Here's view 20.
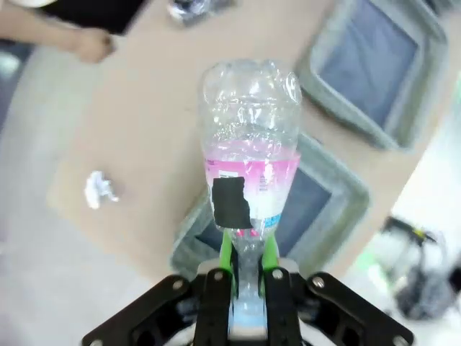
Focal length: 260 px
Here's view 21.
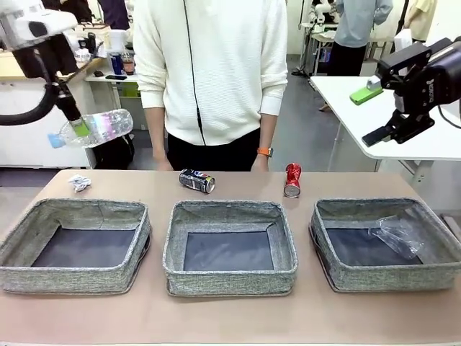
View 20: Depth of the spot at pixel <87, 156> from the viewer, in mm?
437 millimetres.
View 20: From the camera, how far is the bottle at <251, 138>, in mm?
108 millimetres.
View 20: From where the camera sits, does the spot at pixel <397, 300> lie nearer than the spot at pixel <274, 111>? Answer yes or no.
No.
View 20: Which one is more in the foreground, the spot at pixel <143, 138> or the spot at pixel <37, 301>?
The spot at pixel <143, 138>.
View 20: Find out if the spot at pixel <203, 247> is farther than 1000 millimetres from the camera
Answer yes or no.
No.
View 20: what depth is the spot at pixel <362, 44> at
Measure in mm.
394 millimetres.
